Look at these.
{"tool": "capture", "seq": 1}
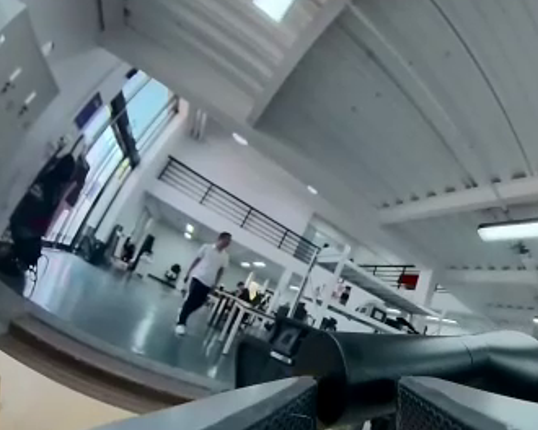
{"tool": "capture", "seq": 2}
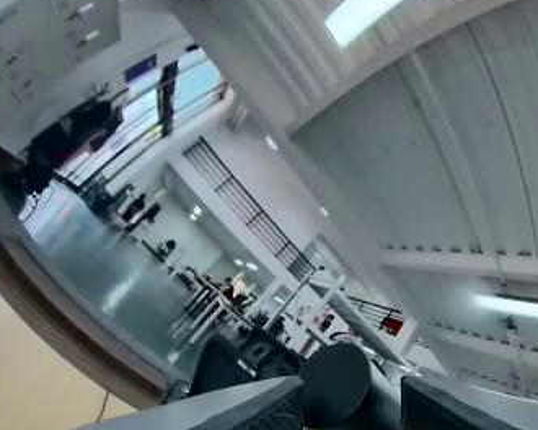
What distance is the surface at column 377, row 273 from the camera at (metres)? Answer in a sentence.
It's roughly 3.04 m from the lens.

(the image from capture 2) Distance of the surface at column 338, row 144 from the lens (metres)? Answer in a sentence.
The depth is 2.37 m.

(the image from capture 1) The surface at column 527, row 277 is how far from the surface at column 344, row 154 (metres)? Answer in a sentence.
That's roughly 3.10 m.

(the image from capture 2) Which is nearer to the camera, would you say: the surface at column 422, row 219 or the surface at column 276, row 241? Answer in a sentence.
I'd say the surface at column 422, row 219.

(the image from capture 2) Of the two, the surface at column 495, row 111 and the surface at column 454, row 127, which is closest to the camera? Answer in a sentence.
The surface at column 495, row 111 sits closer.

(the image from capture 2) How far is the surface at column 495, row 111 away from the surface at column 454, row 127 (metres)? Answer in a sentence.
It comes to 0.31 m.

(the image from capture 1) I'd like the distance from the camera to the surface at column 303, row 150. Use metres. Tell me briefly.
Depth: 2.77 m.

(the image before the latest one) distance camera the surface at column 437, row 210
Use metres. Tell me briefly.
Roughly 2.13 m from the viewpoint.

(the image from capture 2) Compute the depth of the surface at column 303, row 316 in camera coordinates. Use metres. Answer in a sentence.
Its depth is about 2.20 m.

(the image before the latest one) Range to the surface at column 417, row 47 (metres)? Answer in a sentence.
It's about 1.23 m away.

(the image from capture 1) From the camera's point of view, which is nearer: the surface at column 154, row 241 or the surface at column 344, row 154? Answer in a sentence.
I'd say the surface at column 344, row 154.

